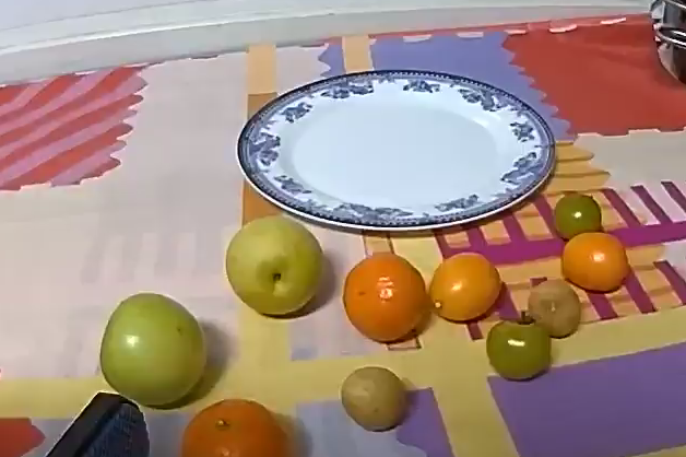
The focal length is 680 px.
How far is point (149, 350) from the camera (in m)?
0.263
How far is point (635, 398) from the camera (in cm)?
29.1
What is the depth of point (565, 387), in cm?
29.7
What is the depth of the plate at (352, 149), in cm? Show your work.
Physical size ≈ 21.9 cm
Edge pixels: (237, 150), (554, 150)
Size in pixels = 554 - 237 = 317 px
Distance from the camera = focal length · physical size / size in pixels = 680 · 21.9 / 317 = 47.0 cm
